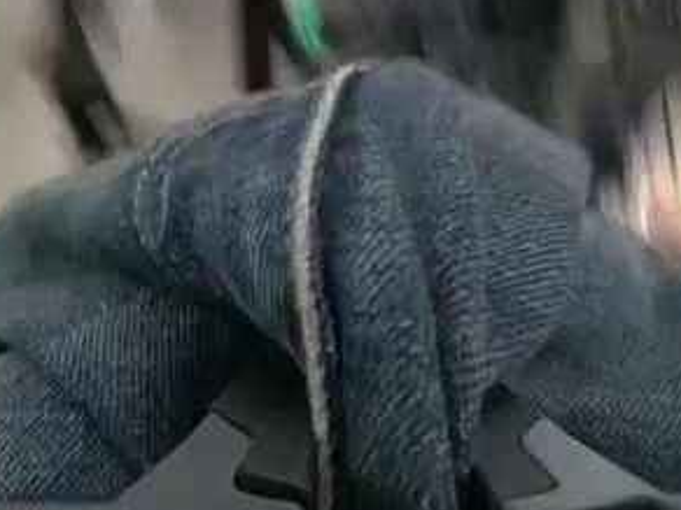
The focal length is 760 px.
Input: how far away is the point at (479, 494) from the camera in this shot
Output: Around 6.8 cm.
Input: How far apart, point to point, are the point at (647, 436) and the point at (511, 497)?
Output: Around 4.1 cm.
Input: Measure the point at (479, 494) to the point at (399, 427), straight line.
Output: Around 0.9 cm.
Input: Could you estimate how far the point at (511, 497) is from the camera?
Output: Around 6.3 cm.
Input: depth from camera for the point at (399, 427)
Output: Around 7.3 cm.
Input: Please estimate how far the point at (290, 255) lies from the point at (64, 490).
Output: Around 4.0 cm.
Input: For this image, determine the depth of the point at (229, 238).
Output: Around 8.7 cm.
